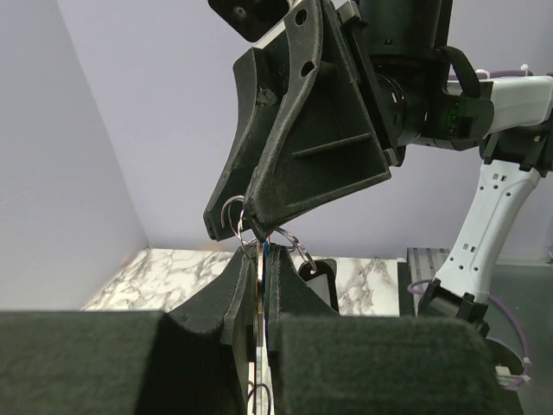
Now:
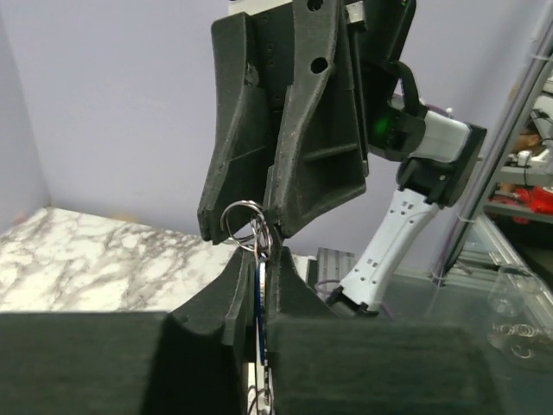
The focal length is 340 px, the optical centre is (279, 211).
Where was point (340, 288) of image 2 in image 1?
[437, 281]
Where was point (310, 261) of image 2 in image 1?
[399, 264]
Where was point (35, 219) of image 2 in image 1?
[138, 260]
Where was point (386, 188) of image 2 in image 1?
[471, 169]
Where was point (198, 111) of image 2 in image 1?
hidden
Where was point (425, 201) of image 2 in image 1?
[521, 168]
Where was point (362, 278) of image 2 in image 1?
[461, 267]
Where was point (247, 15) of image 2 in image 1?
moved
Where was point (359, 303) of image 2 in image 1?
[461, 295]
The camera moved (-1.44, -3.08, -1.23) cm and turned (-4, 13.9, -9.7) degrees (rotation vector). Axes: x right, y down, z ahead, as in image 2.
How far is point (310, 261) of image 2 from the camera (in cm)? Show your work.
Match in image 1: (399, 264)
Lens distortion: small
Corrected for the turn = (399, 264) rotated by (4, -13.9, 9.7) degrees = (304, 249)
Shift in y = 249 - 261 = -12 px
Pixels from centre = 249 - 211 = 38 px
Depth = (focal length * move down - pixels from centre * move ahead) / shift = (340 * (-3.08) - 38 * (-1.23)) / (-12) = (-1047.2 - (-46.74)) / (-12) = -1000.46 / (-12) = 83.4 cm
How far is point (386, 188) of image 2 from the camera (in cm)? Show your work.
Match in image 1: (471, 169)
Lens distortion: small
Corrected for the turn = (471, 169) rotated by (4, -13.9, 9.7) degrees = (381, 174)
Shift in y = 174 - 188 = -14 px
Pixels from centre = 174 - 211 = -37 px
Depth = (focal length * move down - pixels from centre * move ahead) / shift = (340 * (-3.08) - (-37) * (-1.23)) / (-14) = (-1047.2 - 45.51) / (-14) = -1092.71 / (-14) = 78.1 cm
